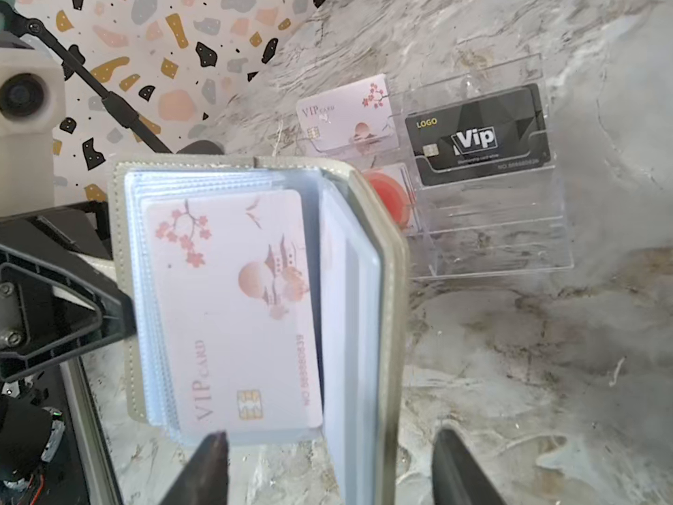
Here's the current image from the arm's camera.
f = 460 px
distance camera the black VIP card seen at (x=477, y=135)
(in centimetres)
The distance between the lens and the black VIP card seen at (x=477, y=135) is 32.4 centimetres.

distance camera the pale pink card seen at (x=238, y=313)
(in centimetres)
The distance between the lens and the pale pink card seen at (x=238, y=313) is 16.8 centimetres.

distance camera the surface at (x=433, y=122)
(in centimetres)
The distance between the lens and the surface at (x=433, y=122) is 33.2 centimetres.

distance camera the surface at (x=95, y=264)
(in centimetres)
The distance between the lens and the surface at (x=95, y=264) is 19.0 centimetres.

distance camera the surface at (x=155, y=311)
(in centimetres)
The distance between the lens and the surface at (x=155, y=311) is 17.0 centimetres.

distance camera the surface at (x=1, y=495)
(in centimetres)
The distance between the lens and the surface at (x=1, y=495) is 47.4 centimetres.

